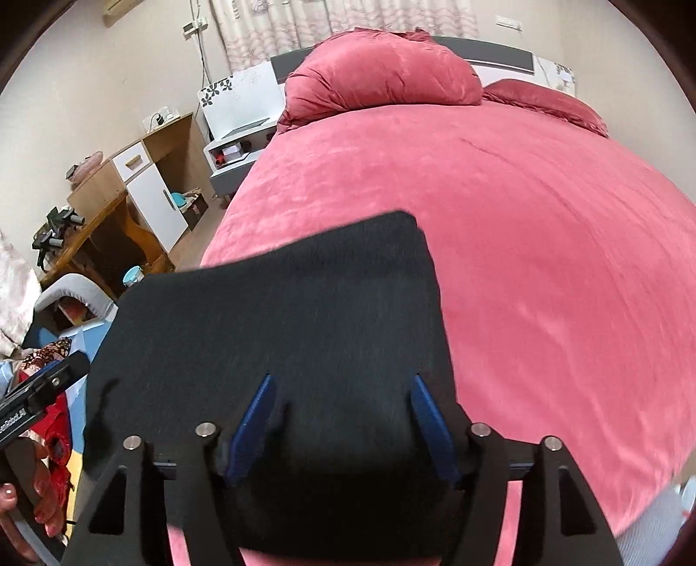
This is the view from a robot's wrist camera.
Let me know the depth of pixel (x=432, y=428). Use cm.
Close to 8.4 centimeters.
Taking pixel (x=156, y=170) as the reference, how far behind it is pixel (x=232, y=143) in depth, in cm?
That's about 29.7 centimeters.
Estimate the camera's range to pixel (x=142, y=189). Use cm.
It's about 97.3 centimeters away.
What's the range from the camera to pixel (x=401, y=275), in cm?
Somewhere near 19.3 centimeters.
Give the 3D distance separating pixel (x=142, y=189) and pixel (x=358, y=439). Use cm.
Somewhere around 145.4 centimeters.
